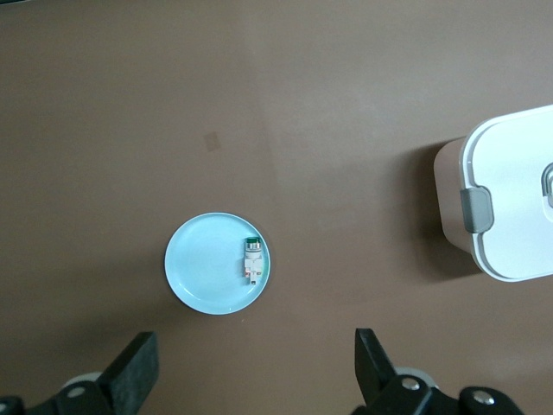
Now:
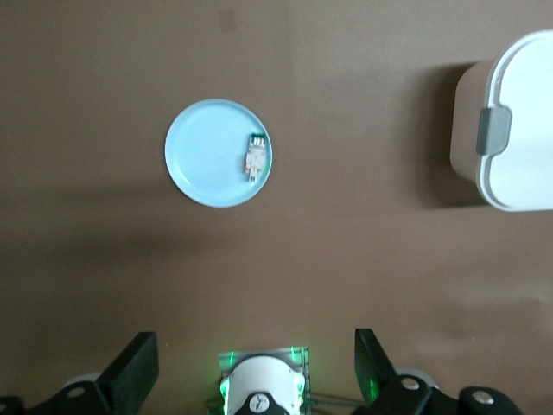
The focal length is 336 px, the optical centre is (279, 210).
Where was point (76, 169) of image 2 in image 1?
[80, 297]
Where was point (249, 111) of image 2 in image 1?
[241, 218]
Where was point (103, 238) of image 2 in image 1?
[110, 362]
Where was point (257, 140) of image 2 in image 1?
[252, 245]
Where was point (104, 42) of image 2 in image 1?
[101, 177]
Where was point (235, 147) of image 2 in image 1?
[232, 253]
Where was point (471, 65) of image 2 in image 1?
[442, 145]
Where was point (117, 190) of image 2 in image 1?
[121, 312]
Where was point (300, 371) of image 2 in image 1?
out of view
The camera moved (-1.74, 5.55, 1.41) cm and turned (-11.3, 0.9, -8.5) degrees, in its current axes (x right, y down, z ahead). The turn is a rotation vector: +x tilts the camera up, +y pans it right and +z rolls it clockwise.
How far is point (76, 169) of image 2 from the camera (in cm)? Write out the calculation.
Match in image 1: (80, 297)
Lens distortion: small
With the camera's turn undone = (80, 297) rotated by (11.3, -0.9, 8.5) degrees = (72, 200)
Shift in y = 200 - 169 = 31 px
Pixels from centre = 200 - 210 = -10 px
Depth = (focal length * move down - pixels from centre * move ahead) / shift = (336 * 5.55 - (-10) * 1.41) / 31 = (1864.8 - (-14.1)) / 31 = 1878.9 / 31 = 60.6 cm
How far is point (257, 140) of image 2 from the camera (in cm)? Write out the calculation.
Match in image 1: (252, 245)
Lens distortion: small
With the camera's turn undone = (252, 245) rotated by (11.3, -0.9, 8.5) degrees = (247, 174)
Shift in y = 174 - 140 = 34 px
Pixels from centre = 174 - 210 = -36 px
Depth = (focal length * move down - pixels from centre * move ahead) / shift = (336 * 5.55 - (-36) * 1.41) / 34 = (1864.8 - (-50.76)) / 34 = 1915.56 / 34 = 56.3 cm
